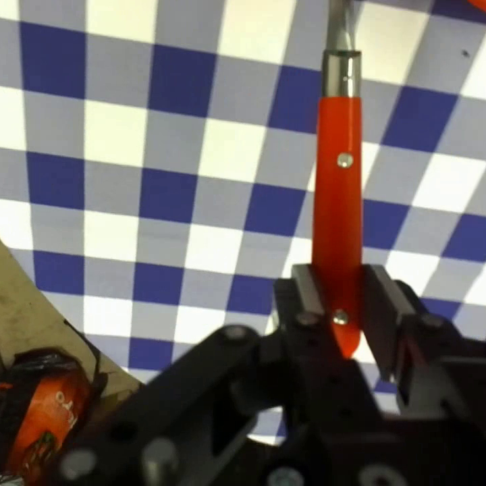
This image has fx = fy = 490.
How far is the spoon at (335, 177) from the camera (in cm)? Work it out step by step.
Real size: about 1.5 cm
Edge pixels: (315, 177), (361, 178)
Apparent size = sqrt((361 - 315)^2 + (178 - 177)^2) = 46 px
Distance = focal length * real size / apparent size = 490 * 1.5 / 46 = 16.0 cm
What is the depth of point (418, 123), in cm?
33.8
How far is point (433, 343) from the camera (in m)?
0.120
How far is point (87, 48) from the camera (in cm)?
31.3
